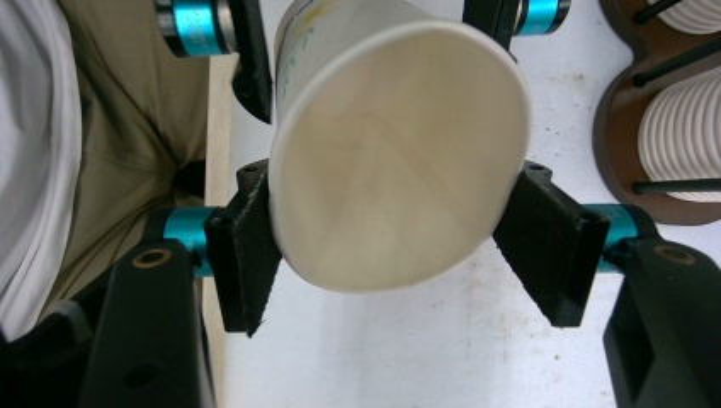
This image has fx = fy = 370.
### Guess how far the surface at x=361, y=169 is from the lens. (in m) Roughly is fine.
0.13 meters

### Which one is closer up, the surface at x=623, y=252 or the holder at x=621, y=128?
the surface at x=623, y=252

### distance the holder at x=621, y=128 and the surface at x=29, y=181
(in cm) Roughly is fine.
38 centimeters

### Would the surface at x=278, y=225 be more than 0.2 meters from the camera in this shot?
no

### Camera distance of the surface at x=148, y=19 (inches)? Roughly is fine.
12 inches

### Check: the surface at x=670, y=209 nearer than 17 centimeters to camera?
no

